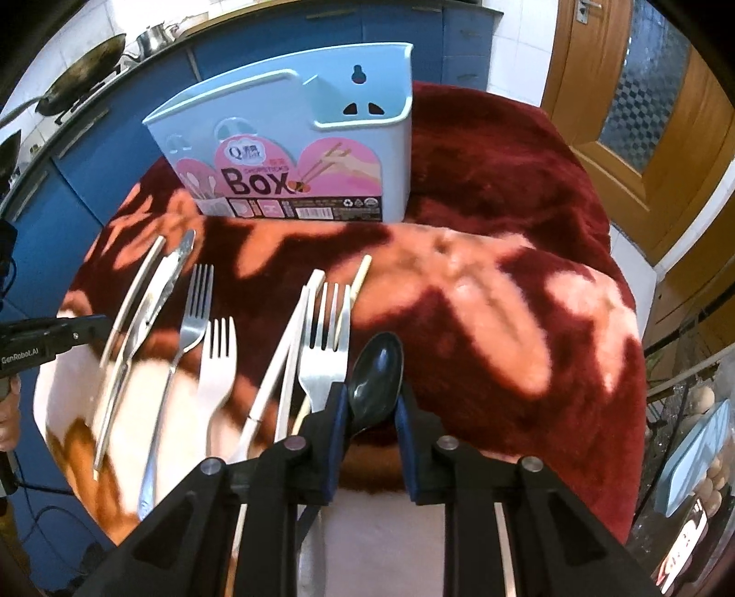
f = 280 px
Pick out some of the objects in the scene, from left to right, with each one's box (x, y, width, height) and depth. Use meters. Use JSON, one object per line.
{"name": "silver table knife", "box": [93, 230, 102, 250], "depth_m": 0.168}
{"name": "silver fork", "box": [138, 264, 76, 256], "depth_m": 0.156}
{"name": "light blue plastic box", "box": [143, 43, 270, 179], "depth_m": 0.145}
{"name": "chopstick", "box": [228, 270, 98, 193], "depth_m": 0.133}
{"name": "chopstick", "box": [290, 255, 82, 180], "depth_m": 0.158}
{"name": "silver fork", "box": [298, 283, 53, 129], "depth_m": 0.133}

